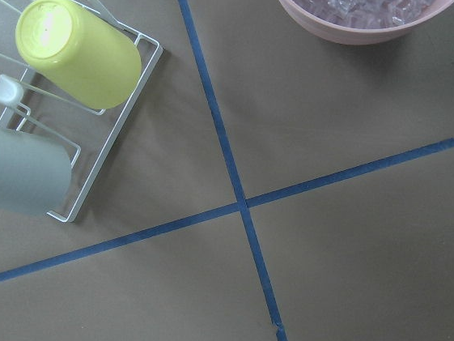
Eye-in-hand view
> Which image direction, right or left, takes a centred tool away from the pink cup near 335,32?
Left
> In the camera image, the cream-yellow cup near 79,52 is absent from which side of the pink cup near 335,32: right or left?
Right
